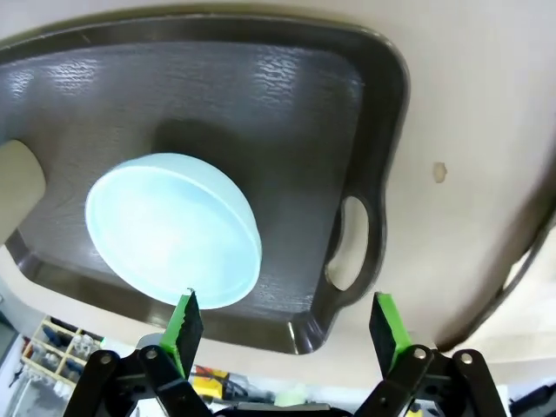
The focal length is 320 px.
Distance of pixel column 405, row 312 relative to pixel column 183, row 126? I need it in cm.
Estimated: 25.3 cm.
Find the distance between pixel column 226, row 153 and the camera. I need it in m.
It's about 0.199 m away.
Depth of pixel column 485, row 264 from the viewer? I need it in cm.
I'd say 22.7 cm.
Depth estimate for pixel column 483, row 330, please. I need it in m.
About 0.248 m from the camera.
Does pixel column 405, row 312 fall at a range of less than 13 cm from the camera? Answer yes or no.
No.
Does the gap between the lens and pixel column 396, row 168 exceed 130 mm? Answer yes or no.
Yes.
